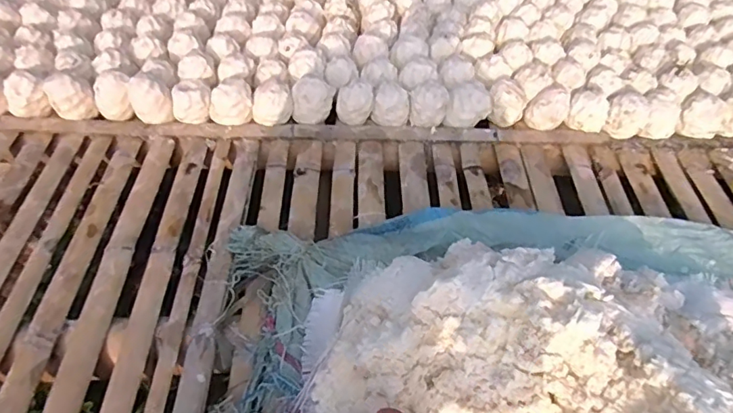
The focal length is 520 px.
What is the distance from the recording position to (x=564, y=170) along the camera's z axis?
1070 millimetres

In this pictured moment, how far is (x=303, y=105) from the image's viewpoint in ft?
3.412

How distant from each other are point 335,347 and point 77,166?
61.3cm

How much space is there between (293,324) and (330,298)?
0.065 metres

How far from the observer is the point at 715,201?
1.009m

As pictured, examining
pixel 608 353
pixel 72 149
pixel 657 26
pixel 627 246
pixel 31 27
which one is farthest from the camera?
pixel 657 26

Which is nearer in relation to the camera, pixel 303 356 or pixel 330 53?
pixel 303 356

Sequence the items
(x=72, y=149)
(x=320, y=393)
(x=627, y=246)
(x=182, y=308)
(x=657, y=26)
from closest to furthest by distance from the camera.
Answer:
(x=320, y=393)
(x=182, y=308)
(x=627, y=246)
(x=72, y=149)
(x=657, y=26)

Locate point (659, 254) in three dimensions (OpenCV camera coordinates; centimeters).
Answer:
(49.4, 8.0, 87.2)

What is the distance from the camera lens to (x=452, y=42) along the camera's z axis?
1161 mm

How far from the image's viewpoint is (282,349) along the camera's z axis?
72.4cm

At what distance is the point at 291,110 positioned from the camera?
3.437 ft

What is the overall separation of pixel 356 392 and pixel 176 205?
1.545 ft

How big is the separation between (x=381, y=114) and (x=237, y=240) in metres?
0.403

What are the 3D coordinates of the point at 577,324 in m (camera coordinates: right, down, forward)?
(0.243, 0.136, 0.598)

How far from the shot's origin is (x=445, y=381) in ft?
2.202

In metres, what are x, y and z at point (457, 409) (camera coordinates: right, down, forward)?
(0.117, 0.261, 0.665)

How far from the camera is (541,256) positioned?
2.365 ft

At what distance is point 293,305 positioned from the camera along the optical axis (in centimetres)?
75.7

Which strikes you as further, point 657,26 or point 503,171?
point 657,26

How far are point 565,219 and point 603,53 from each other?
1.638 feet

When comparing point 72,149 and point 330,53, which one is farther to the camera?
point 330,53

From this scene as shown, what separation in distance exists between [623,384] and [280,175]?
2.175ft
